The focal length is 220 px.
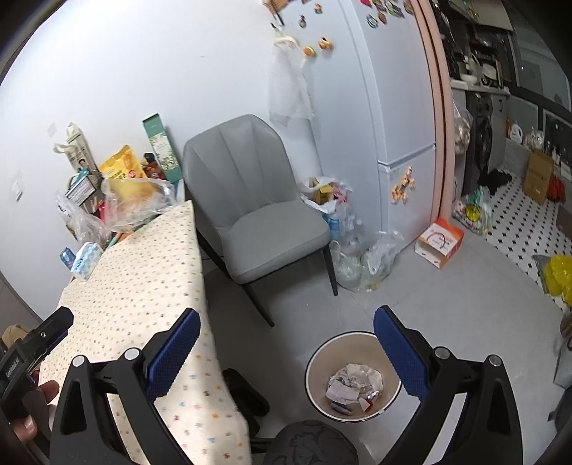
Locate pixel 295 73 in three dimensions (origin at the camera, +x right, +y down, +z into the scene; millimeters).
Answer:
(50, -873, 861)

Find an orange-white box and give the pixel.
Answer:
(440, 243)

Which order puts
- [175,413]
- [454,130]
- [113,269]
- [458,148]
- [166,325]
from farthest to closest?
1. [458,148]
2. [454,130]
3. [113,269]
4. [166,325]
5. [175,413]

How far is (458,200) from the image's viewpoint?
1.157 m

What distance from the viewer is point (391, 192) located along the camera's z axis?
2.829 ft

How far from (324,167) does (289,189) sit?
1.184ft

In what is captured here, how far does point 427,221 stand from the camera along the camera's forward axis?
3.715ft

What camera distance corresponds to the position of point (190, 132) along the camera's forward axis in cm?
90.0

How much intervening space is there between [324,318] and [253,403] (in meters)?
0.526

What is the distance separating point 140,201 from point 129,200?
5.2 cm

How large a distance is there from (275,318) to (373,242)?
2.145 feet

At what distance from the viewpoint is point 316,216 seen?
2.954 feet

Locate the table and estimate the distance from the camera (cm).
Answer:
(143, 286), 38.4 cm

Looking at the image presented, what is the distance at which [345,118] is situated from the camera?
82.1cm

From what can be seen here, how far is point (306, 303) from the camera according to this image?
1115 mm

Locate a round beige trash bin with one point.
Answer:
[352,377]

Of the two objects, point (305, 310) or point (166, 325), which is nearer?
point (166, 325)

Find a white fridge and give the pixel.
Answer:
(393,125)

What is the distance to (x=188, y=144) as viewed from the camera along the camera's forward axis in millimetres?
890

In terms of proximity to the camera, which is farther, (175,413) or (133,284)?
(133,284)

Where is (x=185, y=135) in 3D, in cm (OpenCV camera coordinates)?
(-49.5, -53.7, 89.7)

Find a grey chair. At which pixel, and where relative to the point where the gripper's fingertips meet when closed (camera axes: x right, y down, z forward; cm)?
[257,215], offset (-13.5, -18.1, 90.4)
